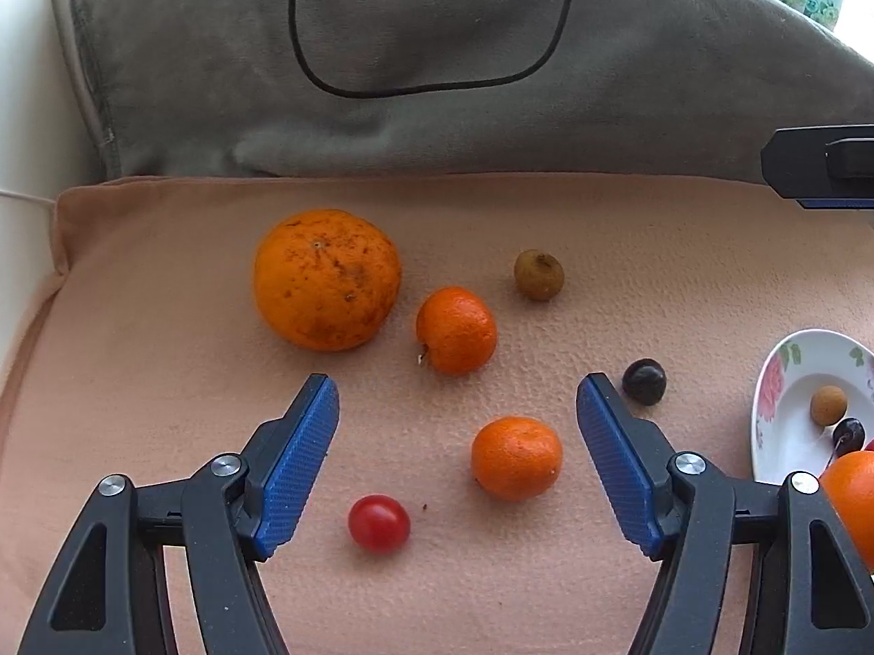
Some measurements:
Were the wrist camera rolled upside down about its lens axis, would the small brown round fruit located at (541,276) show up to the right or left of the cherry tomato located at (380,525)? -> Left.
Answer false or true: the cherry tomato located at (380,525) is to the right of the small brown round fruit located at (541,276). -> False.
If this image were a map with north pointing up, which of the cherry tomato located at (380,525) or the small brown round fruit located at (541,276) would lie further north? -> The small brown round fruit.
